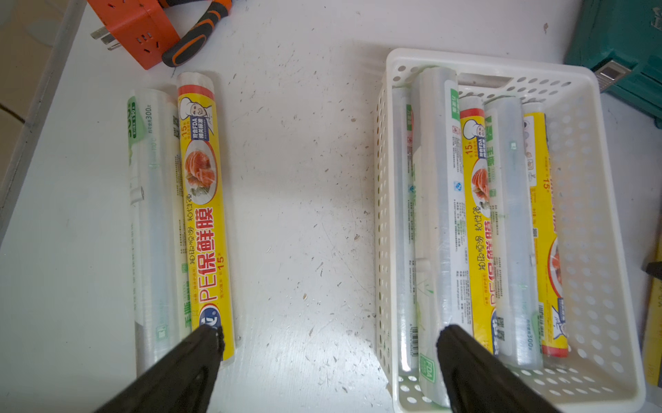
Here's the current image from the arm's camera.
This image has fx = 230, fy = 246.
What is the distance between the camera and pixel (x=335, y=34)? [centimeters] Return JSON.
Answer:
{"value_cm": 33.5}
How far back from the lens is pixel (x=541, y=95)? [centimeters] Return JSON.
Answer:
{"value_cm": 30.2}
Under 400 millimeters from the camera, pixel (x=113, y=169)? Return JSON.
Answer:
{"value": true}
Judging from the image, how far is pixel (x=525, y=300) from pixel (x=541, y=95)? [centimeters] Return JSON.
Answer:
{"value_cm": 24.6}
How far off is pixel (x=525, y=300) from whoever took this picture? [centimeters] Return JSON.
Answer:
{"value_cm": 25.9}
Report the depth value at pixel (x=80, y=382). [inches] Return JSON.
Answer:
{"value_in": 9.7}
